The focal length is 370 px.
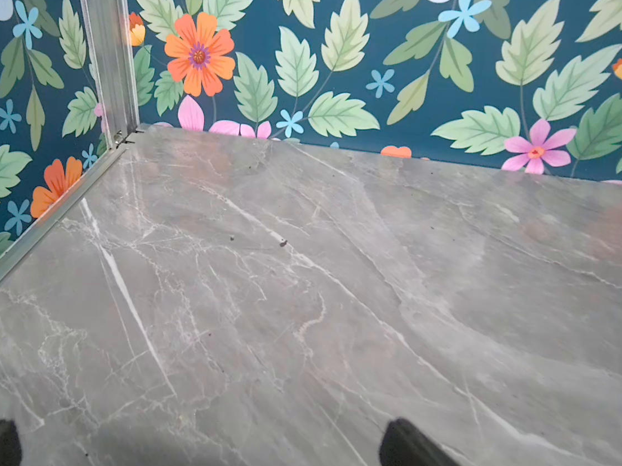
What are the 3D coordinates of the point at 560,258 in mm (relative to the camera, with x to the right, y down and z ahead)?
(175, 17, 342)

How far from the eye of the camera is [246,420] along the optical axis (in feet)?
0.623

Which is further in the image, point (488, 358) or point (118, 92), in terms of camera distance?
point (118, 92)

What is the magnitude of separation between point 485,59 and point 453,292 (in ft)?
0.810

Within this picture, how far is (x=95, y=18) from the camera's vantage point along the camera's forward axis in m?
0.370

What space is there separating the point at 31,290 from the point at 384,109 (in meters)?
0.391

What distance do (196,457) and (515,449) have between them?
15.3cm

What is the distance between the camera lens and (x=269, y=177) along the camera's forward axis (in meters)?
0.373

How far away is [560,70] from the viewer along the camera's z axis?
43.0 centimetres

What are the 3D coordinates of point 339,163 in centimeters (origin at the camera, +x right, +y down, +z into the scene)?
(2.4, -6.8, 41.1)

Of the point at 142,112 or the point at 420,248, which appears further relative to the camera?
the point at 142,112

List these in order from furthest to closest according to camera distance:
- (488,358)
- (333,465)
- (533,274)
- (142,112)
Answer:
1. (142,112)
2. (533,274)
3. (488,358)
4. (333,465)

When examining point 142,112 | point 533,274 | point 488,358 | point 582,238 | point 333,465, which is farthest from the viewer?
point 142,112

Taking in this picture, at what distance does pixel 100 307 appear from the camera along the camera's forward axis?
0.219 metres

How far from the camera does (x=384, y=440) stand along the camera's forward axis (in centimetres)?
10.5

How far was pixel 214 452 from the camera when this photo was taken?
0.572 feet

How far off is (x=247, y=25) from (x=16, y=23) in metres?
0.232

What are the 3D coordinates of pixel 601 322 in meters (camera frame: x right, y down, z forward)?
(0.173, 0.052, 0.296)

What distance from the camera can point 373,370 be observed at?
9.04 inches

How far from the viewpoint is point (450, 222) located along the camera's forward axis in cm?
35.9

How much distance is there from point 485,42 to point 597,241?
19.1 centimetres

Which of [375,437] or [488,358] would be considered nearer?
[375,437]

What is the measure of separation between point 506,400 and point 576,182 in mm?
282
